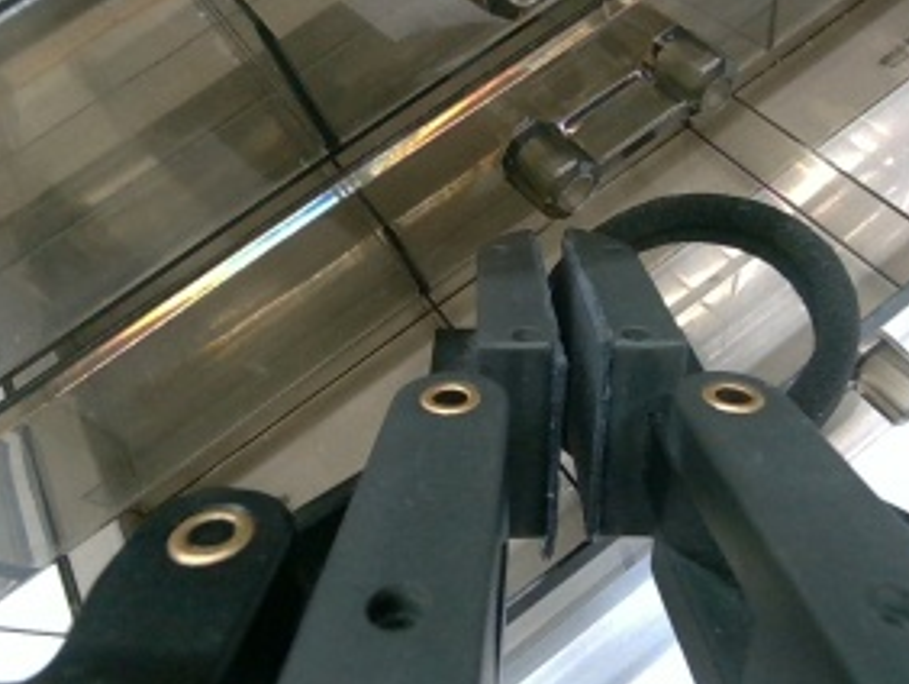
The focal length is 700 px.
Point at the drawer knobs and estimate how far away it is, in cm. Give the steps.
Location: (549, 169)
Opposite edges: (518, 188), (712, 49)
Apparent size = sqrt((712 - 518)^2 + (188 - 49)^2) = 239 px
True size: about 3.5 cm
Distance from the camera = focal length * true size / apparent size = 700 * 3.5 / 239 = 10.3 cm
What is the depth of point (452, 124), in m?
0.10
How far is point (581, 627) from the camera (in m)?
0.12
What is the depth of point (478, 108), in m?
0.10
